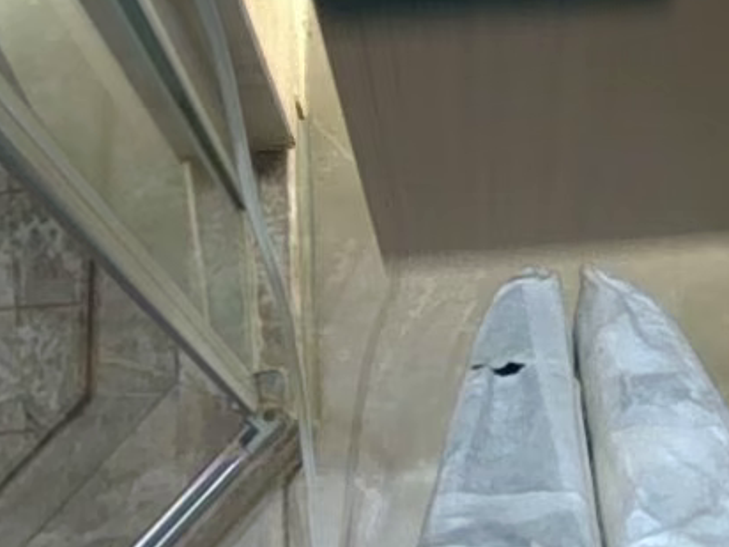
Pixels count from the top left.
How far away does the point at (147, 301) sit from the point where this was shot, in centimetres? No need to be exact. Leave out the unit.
46
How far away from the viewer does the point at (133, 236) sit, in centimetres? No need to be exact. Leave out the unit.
44
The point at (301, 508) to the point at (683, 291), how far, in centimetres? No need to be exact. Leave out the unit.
27
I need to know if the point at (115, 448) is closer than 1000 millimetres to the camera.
yes
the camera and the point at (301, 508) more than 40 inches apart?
no
